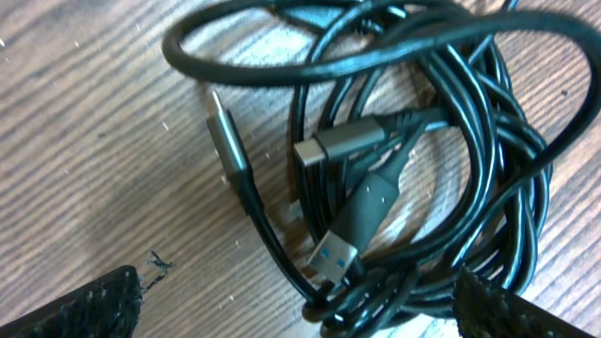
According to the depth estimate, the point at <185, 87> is 126 millimeters from the camera.
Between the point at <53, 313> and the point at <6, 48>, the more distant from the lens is the point at <6, 48>.
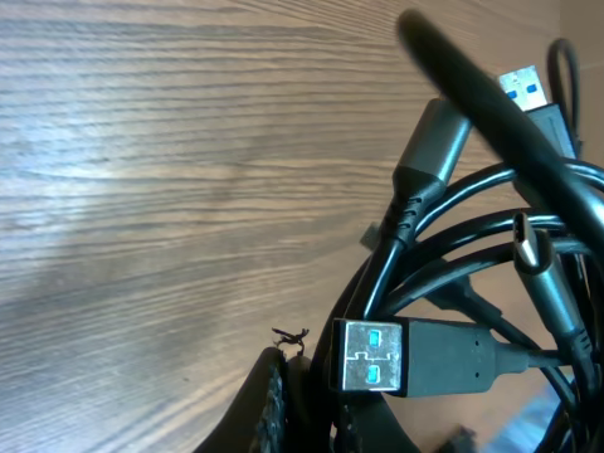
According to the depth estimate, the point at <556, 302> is 100 millimeters from the camera.
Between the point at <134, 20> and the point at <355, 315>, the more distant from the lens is the point at <134, 20>.
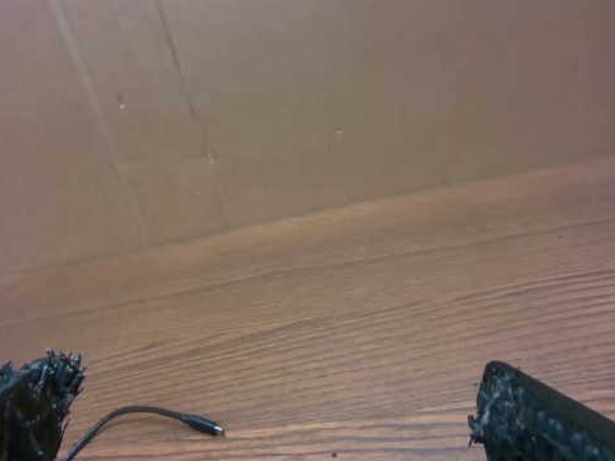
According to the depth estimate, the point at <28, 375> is 75 millimeters from the camera.
